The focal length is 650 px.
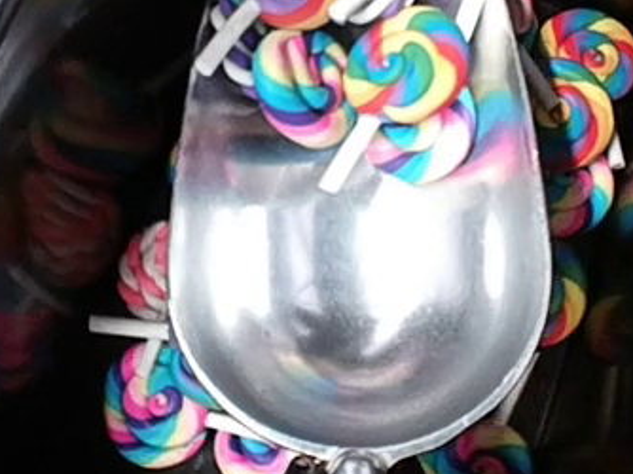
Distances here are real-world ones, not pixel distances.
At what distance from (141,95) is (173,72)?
0.042ft

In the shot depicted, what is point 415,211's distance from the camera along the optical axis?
11.0 centimetres

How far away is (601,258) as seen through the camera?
0.134 metres

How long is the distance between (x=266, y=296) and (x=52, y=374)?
4.9cm

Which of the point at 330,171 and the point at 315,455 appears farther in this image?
the point at 330,171

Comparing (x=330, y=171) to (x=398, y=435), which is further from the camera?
(x=330, y=171)

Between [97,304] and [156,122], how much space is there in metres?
0.040

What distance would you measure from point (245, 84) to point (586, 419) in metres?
0.094

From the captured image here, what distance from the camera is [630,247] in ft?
0.407

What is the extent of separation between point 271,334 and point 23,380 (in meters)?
0.046

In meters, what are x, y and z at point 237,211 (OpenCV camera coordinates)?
(-0.013, -0.004, 0.107)

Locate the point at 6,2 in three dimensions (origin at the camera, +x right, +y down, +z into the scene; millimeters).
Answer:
(-39, -28, 70)

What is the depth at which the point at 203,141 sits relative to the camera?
0.354 feet

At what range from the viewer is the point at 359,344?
0.104 metres

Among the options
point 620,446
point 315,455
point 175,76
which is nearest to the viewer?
point 315,455

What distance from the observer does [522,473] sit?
0.130 metres

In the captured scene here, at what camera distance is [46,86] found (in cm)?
8.5

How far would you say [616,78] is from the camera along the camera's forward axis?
13.0 cm

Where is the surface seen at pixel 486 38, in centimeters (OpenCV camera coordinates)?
(3.1, -3.6, 11.2)

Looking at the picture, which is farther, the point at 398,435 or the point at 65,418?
the point at 65,418

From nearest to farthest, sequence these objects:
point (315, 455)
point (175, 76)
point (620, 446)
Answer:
point (315, 455) → point (620, 446) → point (175, 76)

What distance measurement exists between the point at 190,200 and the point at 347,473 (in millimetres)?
49

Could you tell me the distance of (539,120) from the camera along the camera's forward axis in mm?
131
